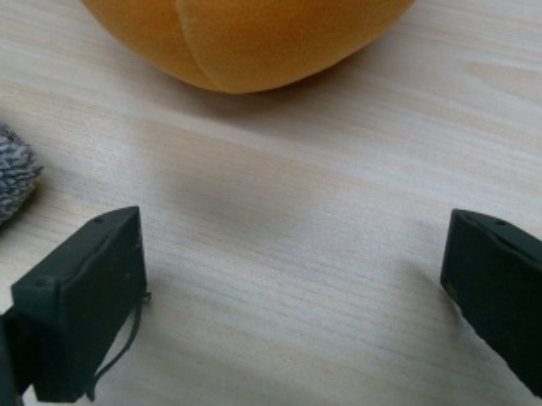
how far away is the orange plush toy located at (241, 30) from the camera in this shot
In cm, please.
8.4 cm

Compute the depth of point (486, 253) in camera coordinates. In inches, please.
3.0 in

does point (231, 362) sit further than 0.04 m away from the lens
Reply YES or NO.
YES

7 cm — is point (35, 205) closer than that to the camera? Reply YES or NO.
NO

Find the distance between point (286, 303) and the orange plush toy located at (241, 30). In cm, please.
7.0 cm

